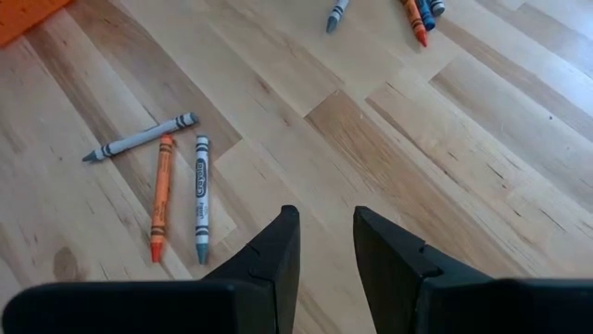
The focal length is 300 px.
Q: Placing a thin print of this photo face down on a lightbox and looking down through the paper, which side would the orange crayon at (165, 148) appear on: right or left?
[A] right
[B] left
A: A
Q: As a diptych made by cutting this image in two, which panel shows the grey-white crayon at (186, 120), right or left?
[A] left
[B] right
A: A
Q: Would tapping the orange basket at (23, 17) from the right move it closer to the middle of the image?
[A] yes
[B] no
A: B
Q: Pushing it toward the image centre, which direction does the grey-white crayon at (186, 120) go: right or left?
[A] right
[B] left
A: A
